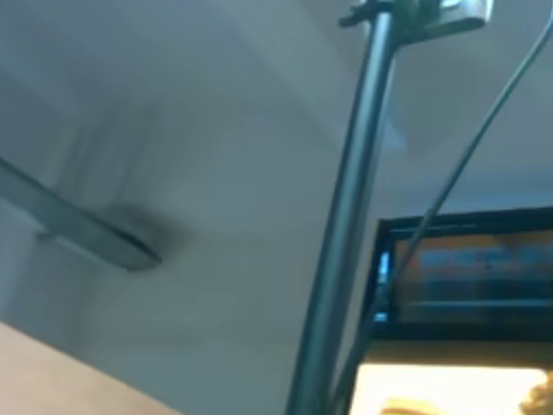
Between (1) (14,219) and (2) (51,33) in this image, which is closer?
(2) (51,33)

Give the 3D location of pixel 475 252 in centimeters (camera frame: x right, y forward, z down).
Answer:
(99.1, 342.4, 22.1)

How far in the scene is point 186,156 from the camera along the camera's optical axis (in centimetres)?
404.4

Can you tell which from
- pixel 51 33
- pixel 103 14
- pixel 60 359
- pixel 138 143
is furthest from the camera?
pixel 138 143

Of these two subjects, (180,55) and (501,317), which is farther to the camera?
(180,55)

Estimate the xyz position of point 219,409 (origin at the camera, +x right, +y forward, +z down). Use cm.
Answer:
(-27.7, 368.8, 103.5)

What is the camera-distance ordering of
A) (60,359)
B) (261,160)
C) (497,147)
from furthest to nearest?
(261,160) > (497,147) > (60,359)

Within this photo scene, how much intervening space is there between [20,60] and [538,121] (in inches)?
100.25

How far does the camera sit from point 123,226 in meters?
4.512

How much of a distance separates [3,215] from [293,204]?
186.5cm

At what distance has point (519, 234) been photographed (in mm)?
3324

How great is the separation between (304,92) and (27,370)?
2230 millimetres

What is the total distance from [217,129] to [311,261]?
0.845 metres

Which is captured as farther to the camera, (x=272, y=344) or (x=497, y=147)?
(x=272, y=344)

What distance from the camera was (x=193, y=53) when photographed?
3.417m

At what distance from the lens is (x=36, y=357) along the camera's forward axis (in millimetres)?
1155

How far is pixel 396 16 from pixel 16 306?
4303 mm

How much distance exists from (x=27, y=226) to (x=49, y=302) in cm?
47.6

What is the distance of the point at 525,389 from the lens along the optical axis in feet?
9.696

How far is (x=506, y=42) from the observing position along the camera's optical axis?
2.693m

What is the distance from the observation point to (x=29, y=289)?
4.478 meters

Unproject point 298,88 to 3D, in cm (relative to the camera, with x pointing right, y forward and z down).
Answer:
(10.8, 315.9, -51.9)

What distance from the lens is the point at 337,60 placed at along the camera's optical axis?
2.993 m
